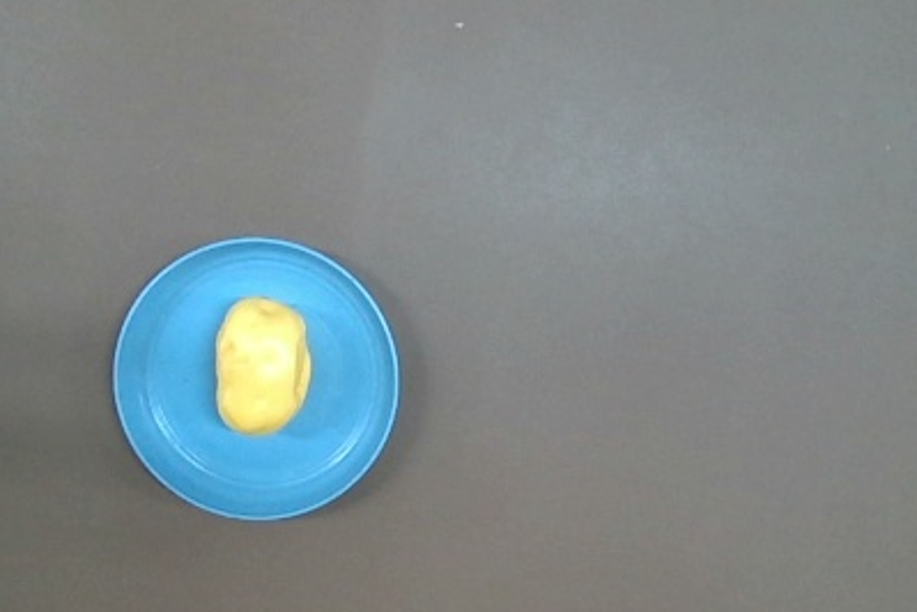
Query: Which one would be too big for the other's tight-fitting case, the blue plate @ column 274, row 477 or the yellow potato?
Options: the yellow potato | the blue plate
Result: the blue plate
Query: If this photo were flipped top-to-bottom, on which side would the yellow potato appear, right or left?
Options: left | right
Result: left
Query: With pixel columns counted from the left edge, is the yellow potato's column minus the centre column negative or positive?
Options: positive | negative
Result: negative
Query: Scanned at equal distance, which of the blue plate @ column 274, row 477 or the yellow potato would fill more pixels of a time-of-flight sensor's image?
Options: the yellow potato | the blue plate
Result: the blue plate
